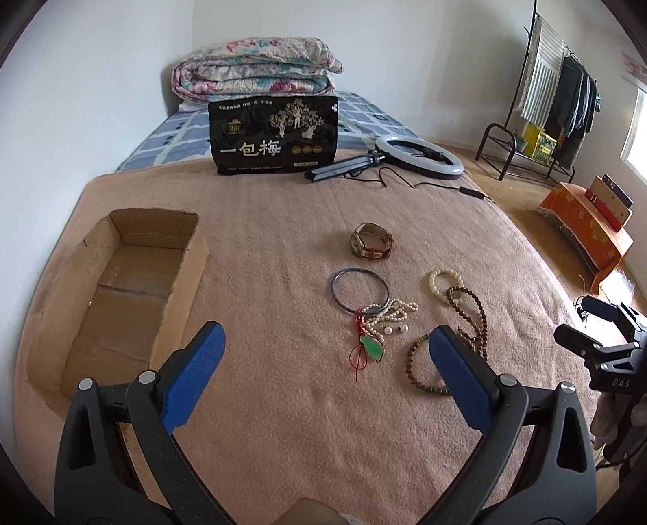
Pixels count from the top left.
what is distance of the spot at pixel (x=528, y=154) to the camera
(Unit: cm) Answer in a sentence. The spot at pixel (x=528, y=154) appears at a camera distance of 142 centimeters.
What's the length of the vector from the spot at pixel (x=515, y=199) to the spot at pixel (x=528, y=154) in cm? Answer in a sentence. The actual distance between the spot at pixel (x=515, y=199) and the spot at pixel (x=528, y=154) is close to 63 centimeters.
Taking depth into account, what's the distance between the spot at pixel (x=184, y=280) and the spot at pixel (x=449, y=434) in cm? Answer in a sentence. The spot at pixel (x=184, y=280) and the spot at pixel (x=449, y=434) are 30 centimeters apart.
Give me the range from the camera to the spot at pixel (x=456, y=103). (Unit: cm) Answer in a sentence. The range from the camera to the spot at pixel (x=456, y=103) is 149 centimeters.
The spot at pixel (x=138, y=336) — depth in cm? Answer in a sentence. The distance from the camera to the spot at pixel (x=138, y=336) is 21 centimeters.
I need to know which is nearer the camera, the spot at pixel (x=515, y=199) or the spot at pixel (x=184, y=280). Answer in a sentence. Of the spot at pixel (x=515, y=199) and the spot at pixel (x=184, y=280), the one in front from the camera's view is the spot at pixel (x=184, y=280).
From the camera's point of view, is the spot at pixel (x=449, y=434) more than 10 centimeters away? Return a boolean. true
